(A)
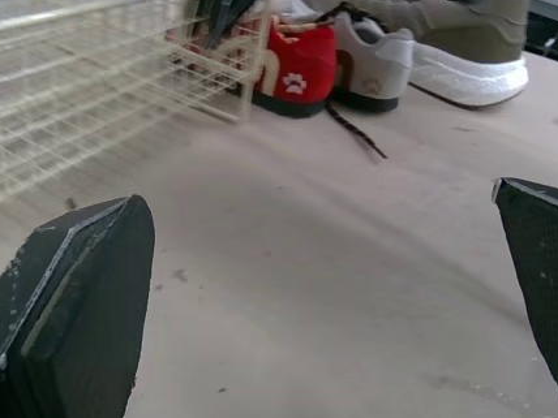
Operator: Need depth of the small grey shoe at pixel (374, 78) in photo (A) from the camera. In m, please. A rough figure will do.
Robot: 0.39
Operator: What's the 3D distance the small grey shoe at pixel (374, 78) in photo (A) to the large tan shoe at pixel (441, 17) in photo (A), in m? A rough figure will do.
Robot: 0.11
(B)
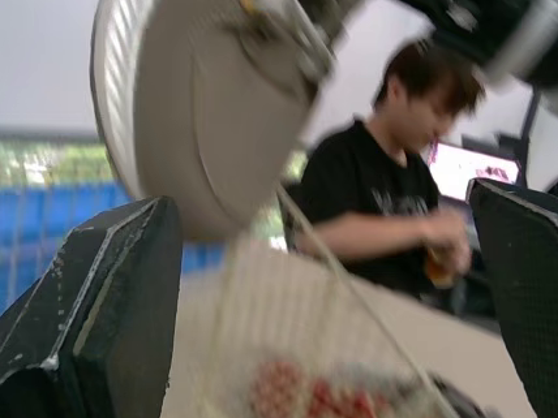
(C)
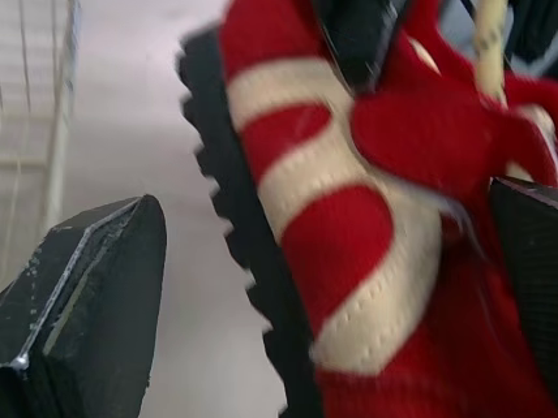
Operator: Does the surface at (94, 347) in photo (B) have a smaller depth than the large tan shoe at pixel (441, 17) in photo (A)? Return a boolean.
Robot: true
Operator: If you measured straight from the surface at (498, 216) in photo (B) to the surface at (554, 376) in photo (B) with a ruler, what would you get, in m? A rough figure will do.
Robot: 0.03
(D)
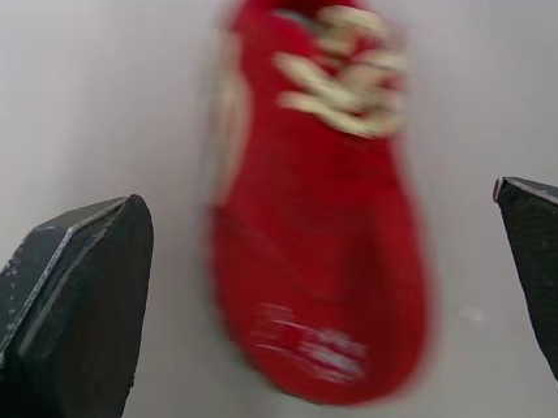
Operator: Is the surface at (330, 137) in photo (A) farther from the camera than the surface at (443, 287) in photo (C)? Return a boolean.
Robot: true
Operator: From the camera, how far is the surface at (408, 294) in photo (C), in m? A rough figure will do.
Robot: 0.09
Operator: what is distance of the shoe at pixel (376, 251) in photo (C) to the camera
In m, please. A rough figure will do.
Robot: 0.09
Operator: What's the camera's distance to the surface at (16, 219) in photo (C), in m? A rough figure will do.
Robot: 0.25
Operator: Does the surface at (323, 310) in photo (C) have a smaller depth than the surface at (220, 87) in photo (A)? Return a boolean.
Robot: true
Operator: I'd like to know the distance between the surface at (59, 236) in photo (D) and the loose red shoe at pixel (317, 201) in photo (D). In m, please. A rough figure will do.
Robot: 0.10
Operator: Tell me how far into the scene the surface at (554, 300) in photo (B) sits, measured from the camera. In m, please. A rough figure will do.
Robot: 0.07
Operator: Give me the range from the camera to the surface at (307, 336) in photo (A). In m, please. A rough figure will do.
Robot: 0.21
